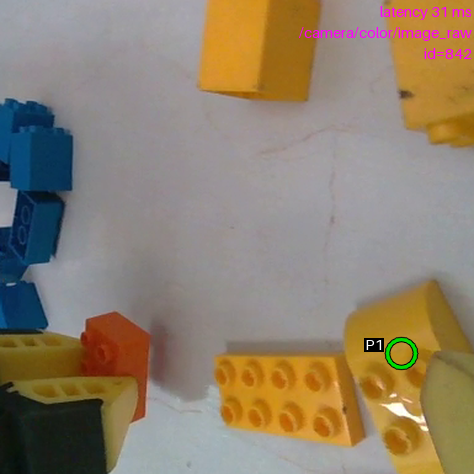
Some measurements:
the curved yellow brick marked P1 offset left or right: right 6.6 cm
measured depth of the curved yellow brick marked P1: 14.6 cm
